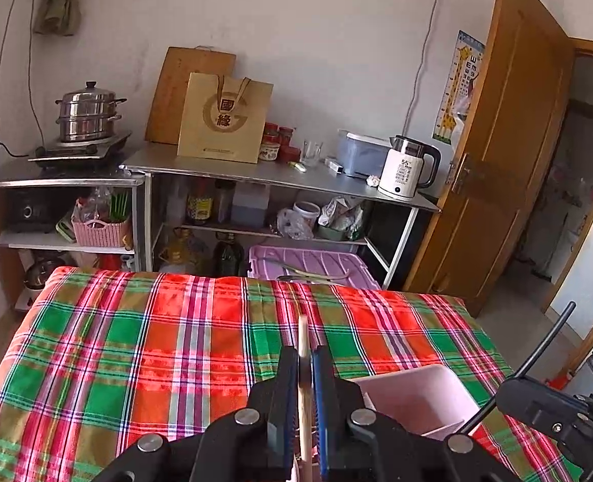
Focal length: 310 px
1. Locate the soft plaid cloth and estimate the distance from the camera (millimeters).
(133, 350), 323 millimetres
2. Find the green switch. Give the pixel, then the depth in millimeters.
I can't see the green switch here.
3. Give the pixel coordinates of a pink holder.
(418, 401)
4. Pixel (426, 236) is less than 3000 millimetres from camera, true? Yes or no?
yes
